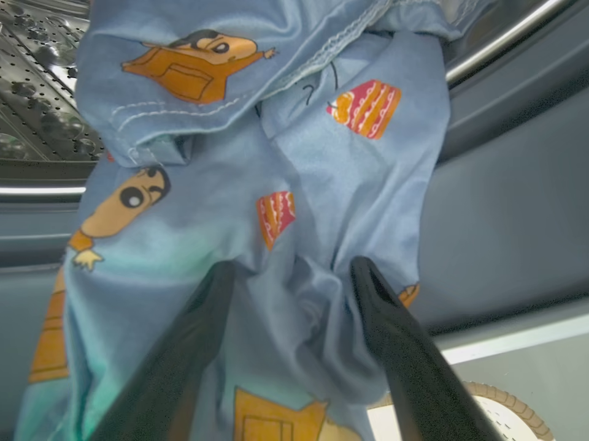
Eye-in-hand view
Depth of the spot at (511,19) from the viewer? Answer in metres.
I'd estimate 0.097 metres.
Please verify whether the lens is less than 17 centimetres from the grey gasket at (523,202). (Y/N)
Y
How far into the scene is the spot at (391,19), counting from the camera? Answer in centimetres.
9.4 centimetres or so.
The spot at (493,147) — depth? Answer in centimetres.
Around 9.3 centimetres.
